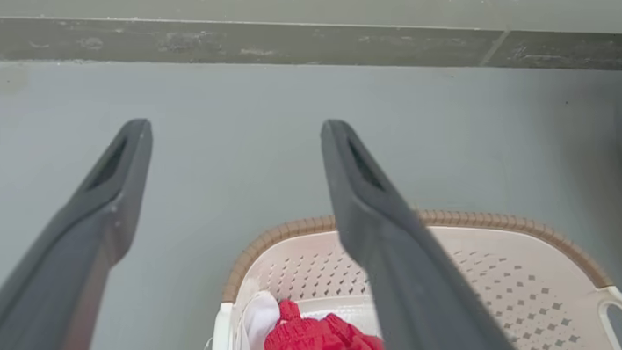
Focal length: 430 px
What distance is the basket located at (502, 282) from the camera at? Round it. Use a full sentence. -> Looking through the camera, the basket located at (502, 282) is about 0.41 metres away.
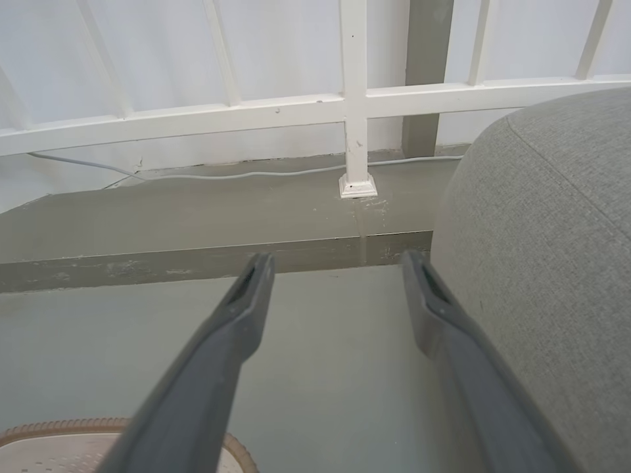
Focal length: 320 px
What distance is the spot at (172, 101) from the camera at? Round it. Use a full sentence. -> Looking through the camera, the spot at (172, 101) is about 0.77 metres away.
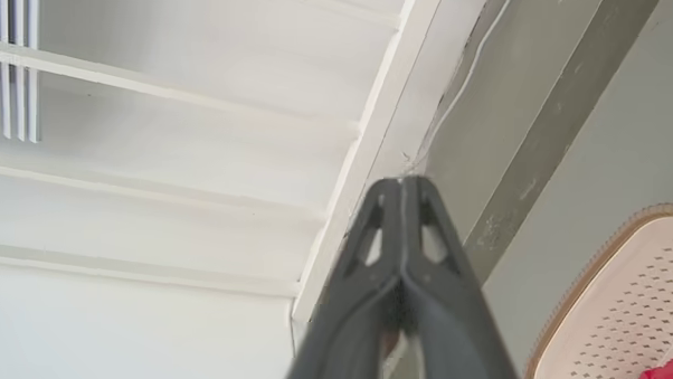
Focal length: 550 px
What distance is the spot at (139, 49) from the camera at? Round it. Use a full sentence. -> Looking through the camera, the spot at (139, 49) is about 1.03 metres away.
